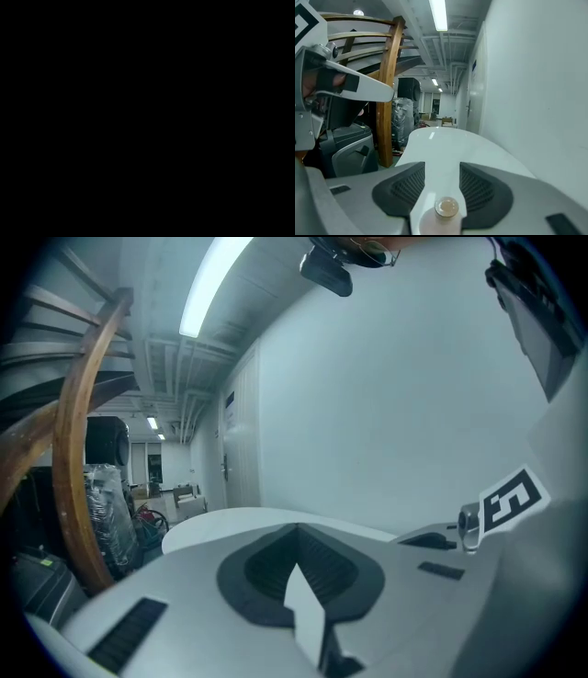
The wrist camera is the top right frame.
closer one? the spot at pixel 384,120 / the spot at pixel 516,55
Reply in plain English.
Between the spot at pixel 384,120 and the spot at pixel 516,55, the one that comes first in depth is the spot at pixel 516,55.
camera to the spot at pixel 451,170 distance pls
Reply in plain English.
The spot at pixel 451,170 lies at roughly 30.6 centimeters from the camera.
The spot at pixel 480,53: more than 50 centimeters from the lens or not?
yes
In three-dimensional space, how far apart are the spot at pixel 518,74 and the spot at pixel 477,102? Reply in plain English.
Taking depth into account, the spot at pixel 518,74 and the spot at pixel 477,102 are 80.6 centimeters apart.
How far back from the lens is the spot at pixel 477,102? Reply in plain English.
In this image, the depth of the spot at pixel 477,102 is roughly 116.1 centimeters.
Give the depth of the spot at pixel 456,41 relative to the camera. Reply in plain English.
Looking through the camera, the spot at pixel 456,41 is about 141.3 centimeters away.
Depth reading at the spot at pixel 518,74? Reply in plain English.
The camera is separated from the spot at pixel 518,74 by 36.0 centimeters.
